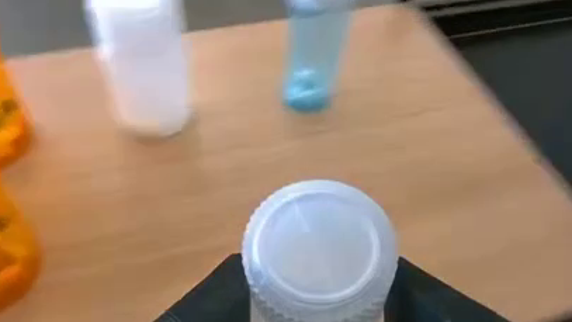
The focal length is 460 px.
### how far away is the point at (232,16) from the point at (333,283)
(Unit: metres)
approx 1.681 m

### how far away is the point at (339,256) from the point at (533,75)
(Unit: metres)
approx 0.303 m

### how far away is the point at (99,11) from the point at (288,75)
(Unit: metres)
approx 0.086 m

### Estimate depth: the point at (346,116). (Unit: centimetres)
Somewhere near 22.1 cm.

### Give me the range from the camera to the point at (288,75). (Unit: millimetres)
Looks like 213 mm.

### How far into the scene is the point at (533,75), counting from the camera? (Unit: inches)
Somewhere near 12.9 in.

